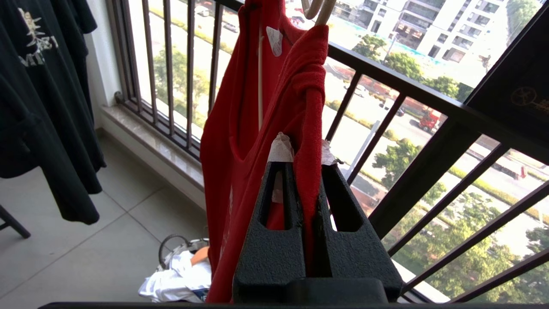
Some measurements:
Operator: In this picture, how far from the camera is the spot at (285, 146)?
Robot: 12 cm
